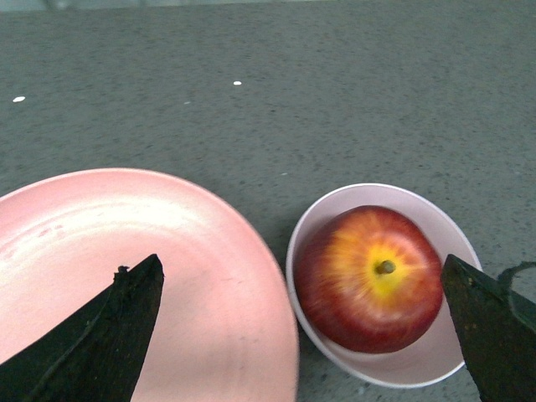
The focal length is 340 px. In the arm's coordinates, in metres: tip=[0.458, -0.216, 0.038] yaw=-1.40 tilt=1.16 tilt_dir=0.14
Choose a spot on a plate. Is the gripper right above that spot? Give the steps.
Plate: at (168, 243)
Spot straight below the gripper: (267, 354)
Error right in the image ≈ -0.068 m
Error up in the image ≈ 0.067 m
Image right, in the arm's axes = (cos(yaw), sin(yaw)) = (cos(-1.40), sin(-1.40)) = (0.170, -0.985)
Image up, in the arm's axes = (-sin(yaw), cos(yaw)) = (0.985, 0.170)
Move = error right × image right + error up × image up = -0.068 × (0.170, -0.985) + 0.067 × (0.985, 0.170) = (0.054, 0.078) m
Goal = tip + move = (0.458, -0.216) + (0.054, 0.078) = (0.512, -0.138) m
Length of the move = √(0.054² + 0.078²) = 0.095 m
Lined up (within 0.02 m)? 0.095 ≥ 0.02, so no
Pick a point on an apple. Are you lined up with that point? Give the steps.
Apple: at (368, 277)
Spot straight below the gripper: (267, 354)
Error right in the image ≈ 0.046 m
Error up in the image ≈ 0.026 m
Image right, in the arm's axes = (cos(yaw), sin(yaw)) = (cos(-1.40), sin(-1.40)) = (0.170, -0.985)
Image up, in the arm's axes = (-sin(yaw), cos(yaw)) = (0.985, 0.170)
Move = error right × image right + error up × image up = 0.046 × (0.170, -0.985) + 0.026 × (0.985, 0.170) = (0.033, -0.041) m
Goal = tip + move = (0.458, -0.216) + (0.033, -0.041) = (0.491, -0.257) m
Length of the move = √(0.033² + (-0.041)²) = 0.053 m
Lined up (within 0.02 m)? 0.053 ≥ 0.02, so no
